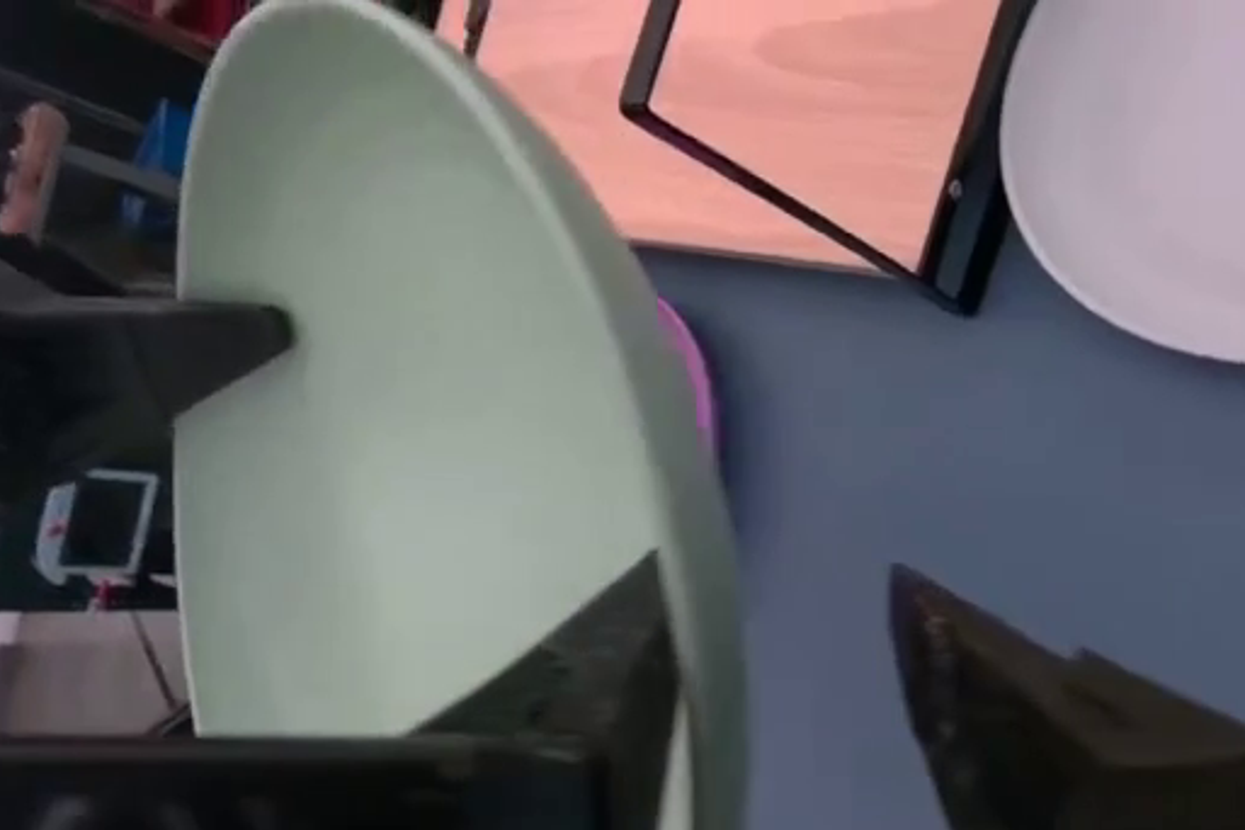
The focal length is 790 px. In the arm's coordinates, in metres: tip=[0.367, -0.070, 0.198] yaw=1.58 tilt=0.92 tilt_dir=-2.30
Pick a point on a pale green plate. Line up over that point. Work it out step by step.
Pale green plate: pixel (445, 469)
Going straight down, the gripper lands at: (1172, 594)
Gap right in the picture: about -0.084 m
Gap up in the picture: about 0.025 m
Picture right, in the arm's axes = (cos(yaw), sin(yaw)) = (cos(1.58), sin(1.58)) = (-0.009, 1.000)
Picture up, in the arm's axes = (-sin(yaw), cos(yaw)) = (-1.000, -0.009)
Move = gap right * picture right + gap up * picture up = -0.084 * (-0.009, 1.000) + 0.025 * (-1.000, -0.009) = (-0.024, -0.084) m
New position = tip + move = (0.367, -0.070) + (-0.024, -0.084) = (0.343, -0.154) m
Length of the move = sqrt((-0.024)^2 + (-0.084)^2) = 0.087 m
Lined up to begin with (within 0.02 m)? 0.087 >= 0.02, so no
